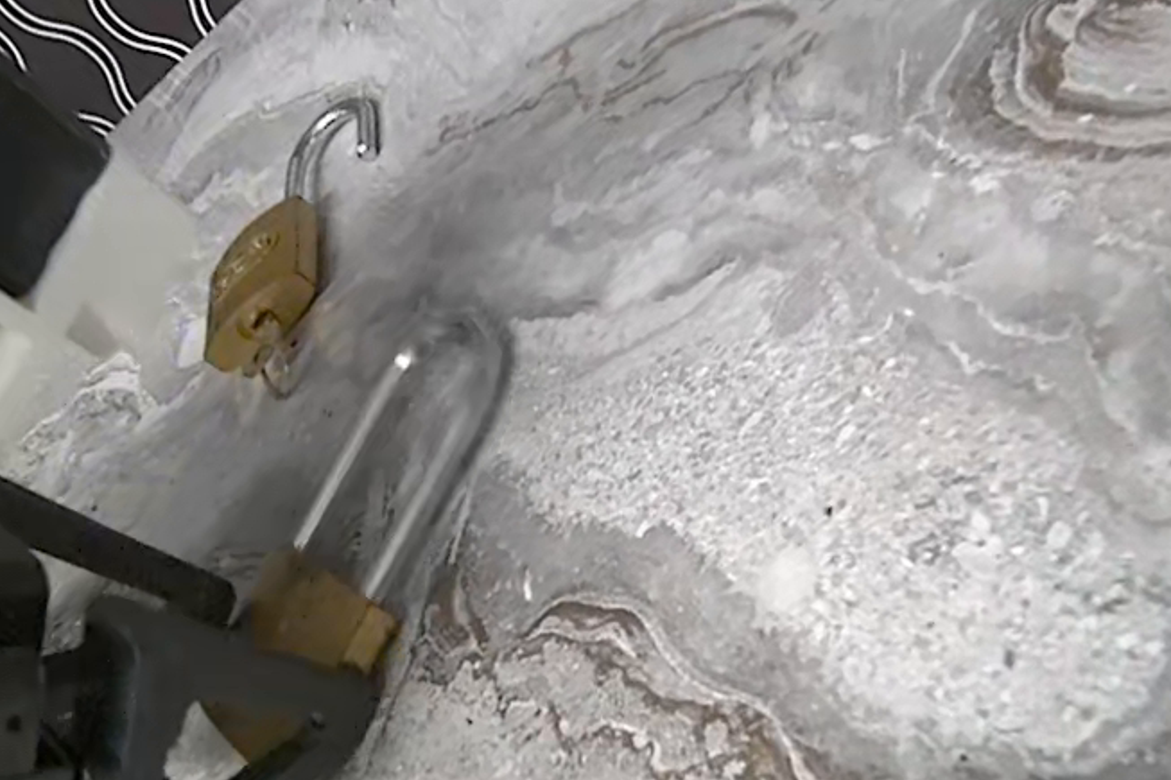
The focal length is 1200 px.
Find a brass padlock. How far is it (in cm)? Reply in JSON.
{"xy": [266, 280], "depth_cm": 38.7}
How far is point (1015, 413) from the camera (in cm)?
19.1
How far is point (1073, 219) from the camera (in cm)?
19.7
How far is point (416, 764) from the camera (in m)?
0.261
